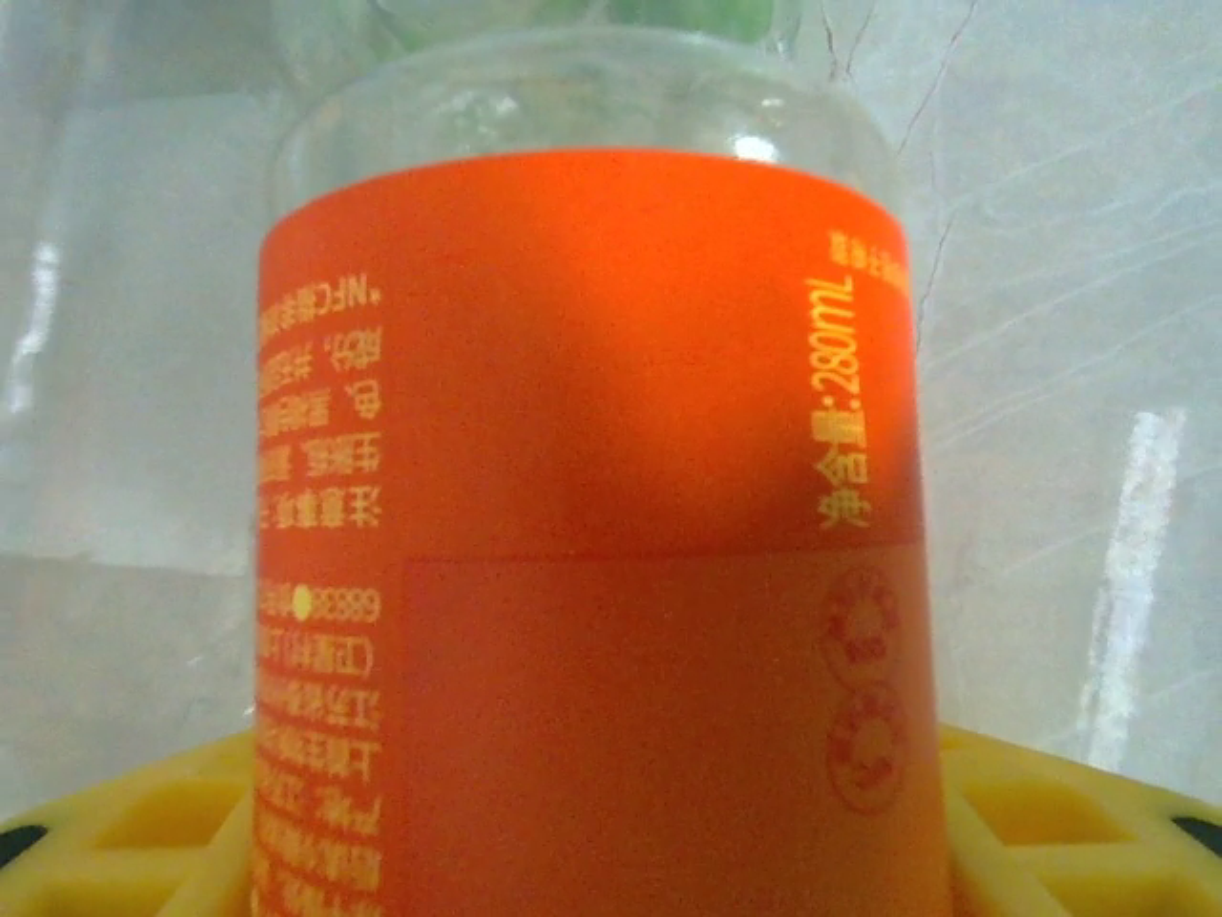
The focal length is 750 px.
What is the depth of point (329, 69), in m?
0.136
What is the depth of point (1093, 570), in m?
0.096
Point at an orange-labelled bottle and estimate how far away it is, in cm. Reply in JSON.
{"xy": [592, 535], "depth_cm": 5.1}
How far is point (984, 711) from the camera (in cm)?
9.6
